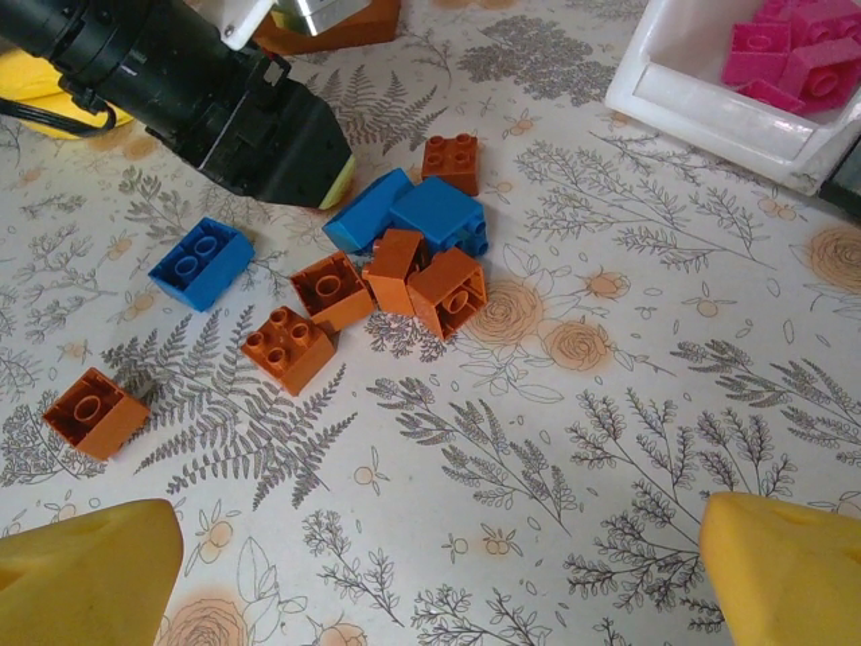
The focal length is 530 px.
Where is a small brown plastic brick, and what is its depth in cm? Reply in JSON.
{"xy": [97, 416], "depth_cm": 24.4}
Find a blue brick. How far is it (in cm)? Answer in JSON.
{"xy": [198, 269], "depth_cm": 29.1}
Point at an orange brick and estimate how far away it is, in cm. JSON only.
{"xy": [447, 292], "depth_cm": 24.0}
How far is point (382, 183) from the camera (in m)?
0.281
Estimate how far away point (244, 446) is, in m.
0.250
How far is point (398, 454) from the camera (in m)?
0.235
